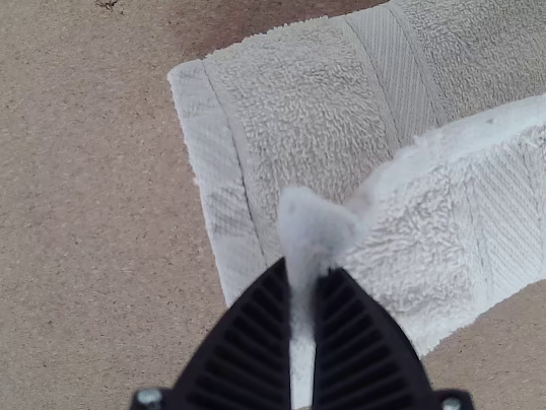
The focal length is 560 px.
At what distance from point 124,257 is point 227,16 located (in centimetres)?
10.6

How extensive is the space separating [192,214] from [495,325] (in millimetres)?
142

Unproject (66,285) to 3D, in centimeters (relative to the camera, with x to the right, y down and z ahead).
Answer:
(-9.0, 3.4, 22.4)

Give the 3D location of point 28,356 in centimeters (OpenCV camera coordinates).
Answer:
(-11.5, 7.0, 22.8)

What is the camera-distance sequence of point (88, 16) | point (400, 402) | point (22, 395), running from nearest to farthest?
point (400, 402) < point (88, 16) < point (22, 395)

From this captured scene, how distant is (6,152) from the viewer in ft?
0.710

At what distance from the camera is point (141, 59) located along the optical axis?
0.701 ft

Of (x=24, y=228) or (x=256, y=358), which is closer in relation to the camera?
(x=256, y=358)

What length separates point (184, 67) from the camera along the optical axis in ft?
0.661

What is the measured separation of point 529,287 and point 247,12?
17.2 centimetres

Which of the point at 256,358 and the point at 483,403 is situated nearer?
the point at 256,358

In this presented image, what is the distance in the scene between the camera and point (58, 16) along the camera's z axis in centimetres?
21.0

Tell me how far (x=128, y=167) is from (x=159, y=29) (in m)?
0.057

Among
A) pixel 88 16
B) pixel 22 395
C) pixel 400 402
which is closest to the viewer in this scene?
pixel 400 402

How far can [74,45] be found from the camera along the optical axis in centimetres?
21.2

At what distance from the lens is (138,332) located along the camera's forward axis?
22.8 cm

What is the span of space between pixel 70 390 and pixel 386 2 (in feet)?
0.704

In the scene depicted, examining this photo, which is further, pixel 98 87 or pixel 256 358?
pixel 98 87

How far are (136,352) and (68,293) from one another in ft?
0.129

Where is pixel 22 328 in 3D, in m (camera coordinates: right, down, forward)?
(-0.116, 0.056, 0.226)

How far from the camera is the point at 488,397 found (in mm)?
237

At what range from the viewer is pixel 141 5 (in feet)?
0.691

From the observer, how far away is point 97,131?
217 mm
